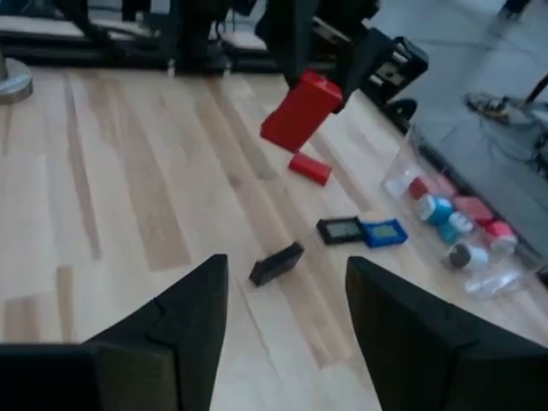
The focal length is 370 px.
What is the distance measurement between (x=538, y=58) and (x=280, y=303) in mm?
5369

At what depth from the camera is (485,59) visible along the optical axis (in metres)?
4.127

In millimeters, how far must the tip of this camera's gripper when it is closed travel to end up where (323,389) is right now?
298

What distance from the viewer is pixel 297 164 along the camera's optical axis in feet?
1.847

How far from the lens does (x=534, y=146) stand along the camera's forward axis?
122.25 inches

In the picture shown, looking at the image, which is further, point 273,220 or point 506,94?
point 506,94

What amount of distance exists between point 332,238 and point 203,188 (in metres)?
0.181

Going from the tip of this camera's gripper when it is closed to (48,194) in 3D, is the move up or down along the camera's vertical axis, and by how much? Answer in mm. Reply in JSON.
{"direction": "up", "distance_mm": 32}

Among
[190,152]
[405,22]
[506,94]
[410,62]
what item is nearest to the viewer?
[410,62]

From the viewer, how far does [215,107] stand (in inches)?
24.66

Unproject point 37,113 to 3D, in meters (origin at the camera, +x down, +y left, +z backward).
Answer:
(-0.127, 0.327, -0.492)

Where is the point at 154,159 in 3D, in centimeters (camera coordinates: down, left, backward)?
(-6.3, 16.4, -50.0)

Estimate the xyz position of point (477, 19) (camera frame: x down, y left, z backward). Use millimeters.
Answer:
(-2458, -2691, -5024)

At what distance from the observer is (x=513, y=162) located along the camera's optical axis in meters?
2.827

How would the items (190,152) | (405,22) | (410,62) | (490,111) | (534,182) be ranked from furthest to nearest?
(405,22) → (490,111) → (534,182) → (190,152) → (410,62)

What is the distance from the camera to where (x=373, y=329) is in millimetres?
88

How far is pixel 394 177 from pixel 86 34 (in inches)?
21.18

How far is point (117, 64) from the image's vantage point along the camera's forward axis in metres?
0.617

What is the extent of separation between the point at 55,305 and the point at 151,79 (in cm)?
43.0

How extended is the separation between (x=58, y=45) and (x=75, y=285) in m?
0.453

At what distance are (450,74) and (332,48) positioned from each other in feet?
12.475

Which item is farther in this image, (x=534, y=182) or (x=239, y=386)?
(x=534, y=182)

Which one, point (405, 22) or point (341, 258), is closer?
point (341, 258)

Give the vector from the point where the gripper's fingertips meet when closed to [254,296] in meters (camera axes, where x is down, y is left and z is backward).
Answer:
(0.080, 0.027, -0.293)

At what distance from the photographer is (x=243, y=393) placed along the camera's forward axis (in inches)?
13.08

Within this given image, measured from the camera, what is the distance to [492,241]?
1.696 ft

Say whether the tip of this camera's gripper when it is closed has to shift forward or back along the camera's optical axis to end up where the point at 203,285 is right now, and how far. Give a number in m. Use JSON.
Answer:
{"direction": "back", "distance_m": 0.028}
